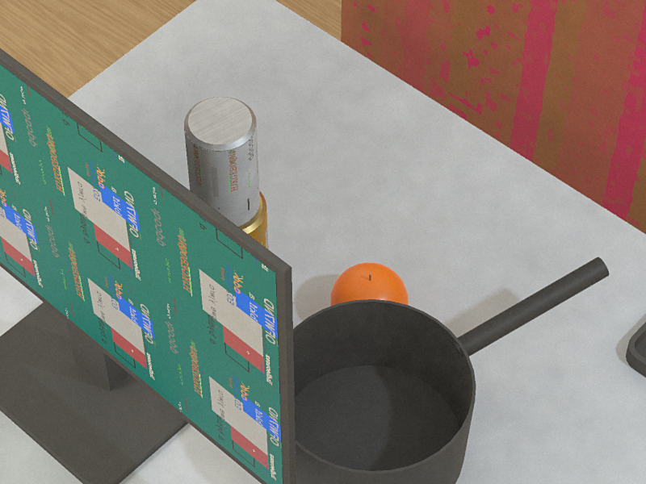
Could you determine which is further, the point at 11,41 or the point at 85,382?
the point at 11,41

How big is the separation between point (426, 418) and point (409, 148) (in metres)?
0.37

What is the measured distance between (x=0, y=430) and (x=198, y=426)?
0.823 feet

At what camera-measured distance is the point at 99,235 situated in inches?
58.84

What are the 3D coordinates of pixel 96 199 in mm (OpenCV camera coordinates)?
(-193, -36, 1451)

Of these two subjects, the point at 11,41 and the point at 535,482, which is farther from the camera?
the point at 11,41

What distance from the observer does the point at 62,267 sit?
1610 mm

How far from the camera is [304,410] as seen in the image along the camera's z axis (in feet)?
5.75

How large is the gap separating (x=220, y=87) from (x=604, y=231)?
0.49 metres

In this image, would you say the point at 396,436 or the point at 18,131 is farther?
the point at 396,436

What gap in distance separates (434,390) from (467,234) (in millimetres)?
214

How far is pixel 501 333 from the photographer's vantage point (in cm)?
167.9

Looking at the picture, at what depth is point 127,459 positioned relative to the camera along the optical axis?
1.71m

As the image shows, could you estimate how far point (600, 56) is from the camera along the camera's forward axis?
2.13m

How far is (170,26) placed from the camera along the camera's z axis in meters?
2.10

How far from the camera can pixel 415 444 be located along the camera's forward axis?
1.73 metres

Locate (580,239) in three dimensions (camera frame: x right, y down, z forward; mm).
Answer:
(287, -3, 1896)

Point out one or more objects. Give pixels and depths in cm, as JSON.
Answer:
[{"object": "pot", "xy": [396, 386], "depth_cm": 177.2}]
